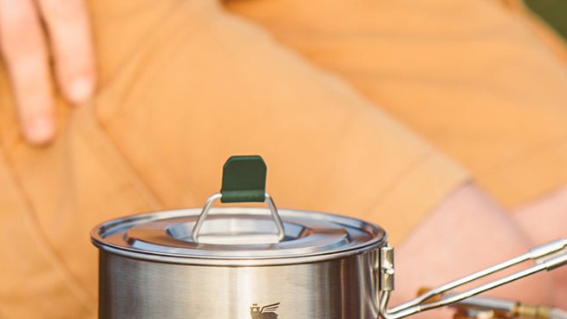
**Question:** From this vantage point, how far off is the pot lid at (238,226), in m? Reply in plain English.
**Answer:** The pot lid at (238,226) has a depth from the camera of 1.1 metres.

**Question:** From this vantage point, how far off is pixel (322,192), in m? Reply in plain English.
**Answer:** Pixel (322,192) has a depth from the camera of 1.2 metres.

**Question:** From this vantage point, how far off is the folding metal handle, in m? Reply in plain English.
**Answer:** The folding metal handle has a depth from the camera of 1.0 metres.

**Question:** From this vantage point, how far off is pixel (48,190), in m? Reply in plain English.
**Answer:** Pixel (48,190) has a depth from the camera of 1.2 metres.

